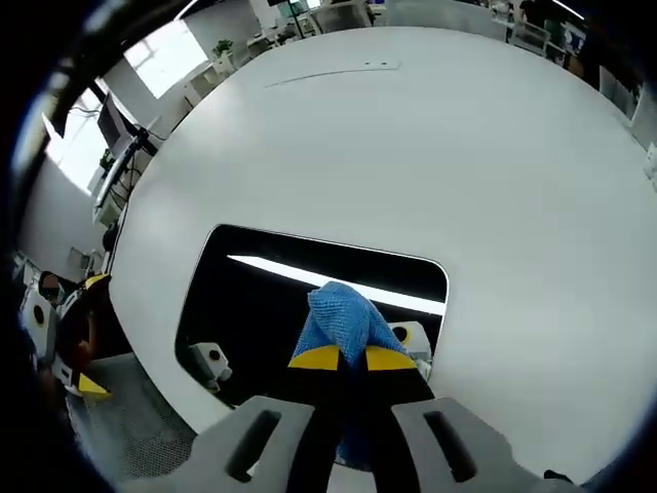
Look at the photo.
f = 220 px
Depth comparison between the round white table at <411, 143> and the blue cleaning cloth at <343, 318>: which is farther?
Answer:
the round white table
Depth comparison between the point at <487, 197> and the point at <350, 166>: which is farther?
Answer:
the point at <350, 166>
Depth comparison between the point at <411, 256> and the point at <183, 154>: which is farther?
Answer:
the point at <183, 154>
